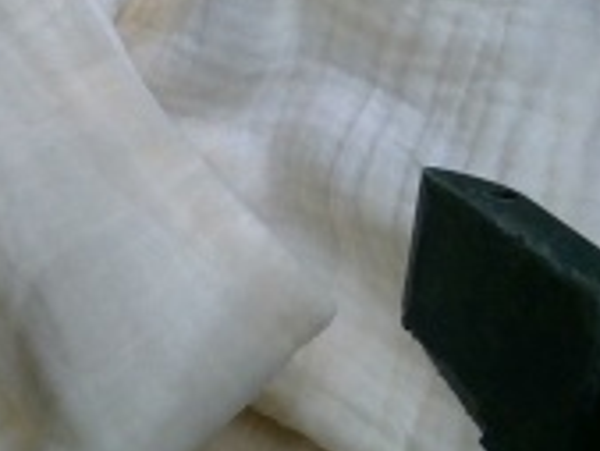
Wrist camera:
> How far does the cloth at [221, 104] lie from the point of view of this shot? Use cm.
About 17.1 centimeters
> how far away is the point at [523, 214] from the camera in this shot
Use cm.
About 9.3 centimeters
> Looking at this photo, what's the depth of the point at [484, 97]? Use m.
About 0.164 meters
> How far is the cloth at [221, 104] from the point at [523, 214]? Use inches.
About 3.6 inches
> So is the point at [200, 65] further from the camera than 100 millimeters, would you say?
Yes
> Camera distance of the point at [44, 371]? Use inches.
About 4.5 inches
